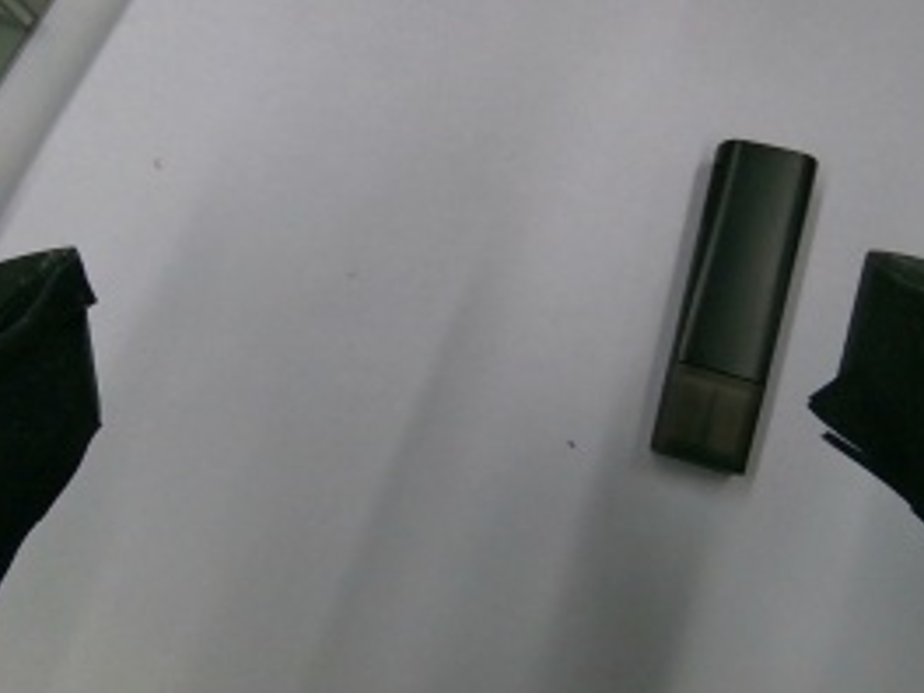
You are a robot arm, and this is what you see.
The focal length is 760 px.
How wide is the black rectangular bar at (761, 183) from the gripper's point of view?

1.7 centimeters

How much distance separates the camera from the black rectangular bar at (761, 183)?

14.2 centimeters

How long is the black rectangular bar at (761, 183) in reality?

6.0 centimeters

